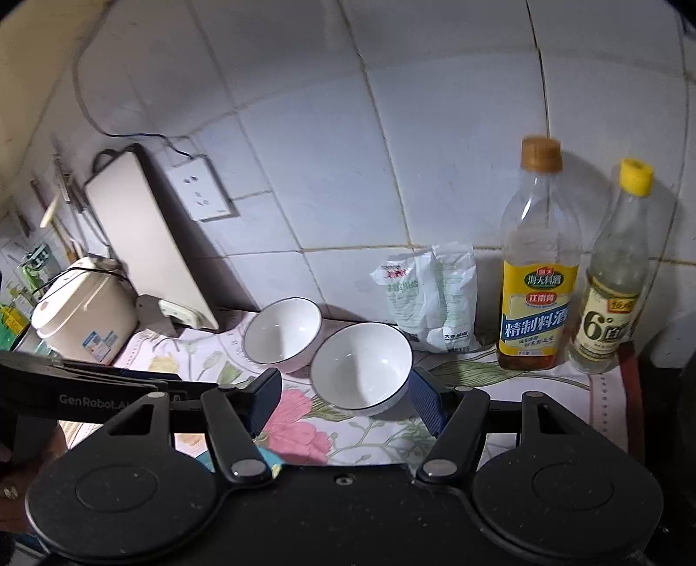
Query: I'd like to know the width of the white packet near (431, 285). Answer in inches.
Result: About 3.9 in.
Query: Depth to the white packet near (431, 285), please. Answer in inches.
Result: About 13.3 in.
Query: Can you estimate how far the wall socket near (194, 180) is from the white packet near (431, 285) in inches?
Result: About 13.1 in.
